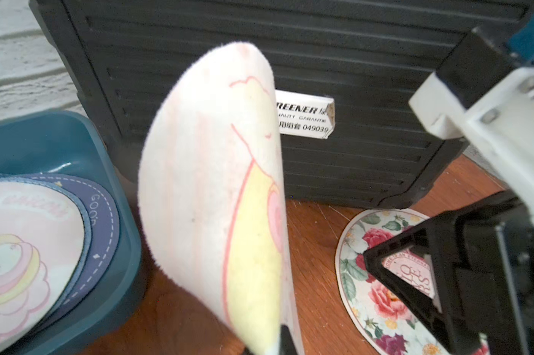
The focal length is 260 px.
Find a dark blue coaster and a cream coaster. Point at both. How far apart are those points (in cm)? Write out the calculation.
Dark blue coaster: at (101, 222), depth ≈ 28.4 cm
Cream coaster: at (204, 190), depth ≈ 6.7 cm
Difference across the image ≈ 17.5 cm
Depth difference = 28.4 - 6.7 = 21.7 cm
Straight-line distance = √(difference across the image² + depth difference²) = √(17.5² + 21.7²) = 27.9 cm
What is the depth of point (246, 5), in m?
0.16
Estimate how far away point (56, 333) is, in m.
0.23
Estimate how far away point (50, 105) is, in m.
0.36
